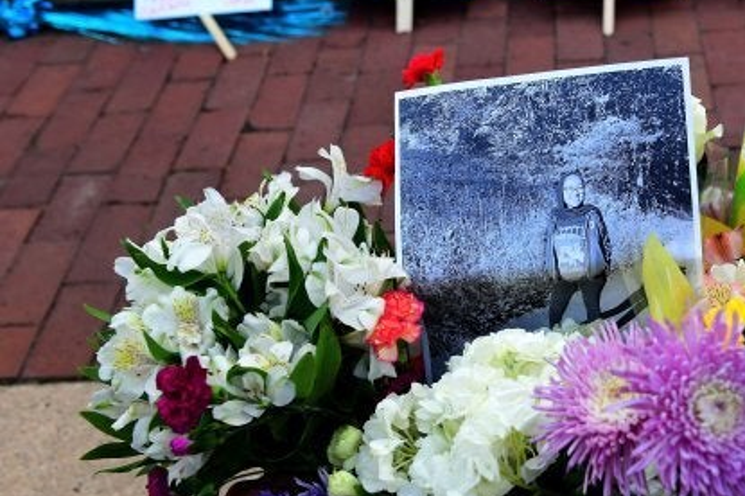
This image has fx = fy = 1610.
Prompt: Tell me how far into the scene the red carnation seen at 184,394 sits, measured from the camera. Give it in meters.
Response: 1.068 m

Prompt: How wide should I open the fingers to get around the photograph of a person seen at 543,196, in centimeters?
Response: 21.0 cm

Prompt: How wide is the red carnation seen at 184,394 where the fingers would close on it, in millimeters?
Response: 49 mm

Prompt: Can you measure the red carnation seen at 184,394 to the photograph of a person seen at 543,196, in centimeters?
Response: 30.5 cm

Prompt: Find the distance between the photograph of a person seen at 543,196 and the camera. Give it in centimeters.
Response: 120.3 cm

